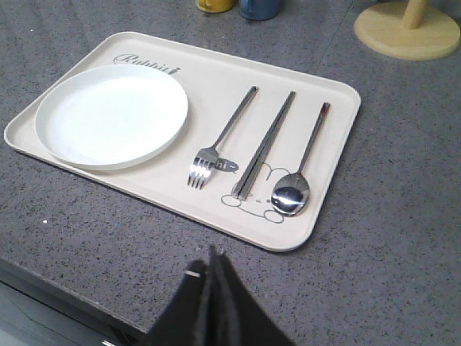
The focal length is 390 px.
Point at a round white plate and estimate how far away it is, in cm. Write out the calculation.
Pixel: (114, 115)
Opposite edges: (35, 130), (187, 104)
Apparent size = √((187 - 35)² + (130 - 104)²) = 154 px
Physical size ≈ 18.2 cm
Distance = focal length × physical size / apparent size = 390 × 18.2 / 154 = 46.1 cm
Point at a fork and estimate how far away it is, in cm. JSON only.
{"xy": [207, 157], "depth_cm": 42.8}
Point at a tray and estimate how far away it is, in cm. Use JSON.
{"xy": [216, 79], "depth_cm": 53.6}
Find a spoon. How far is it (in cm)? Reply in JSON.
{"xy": [290, 192], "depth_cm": 39.7}
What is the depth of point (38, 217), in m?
0.402
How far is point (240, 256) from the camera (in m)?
0.368
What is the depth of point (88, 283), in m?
0.353
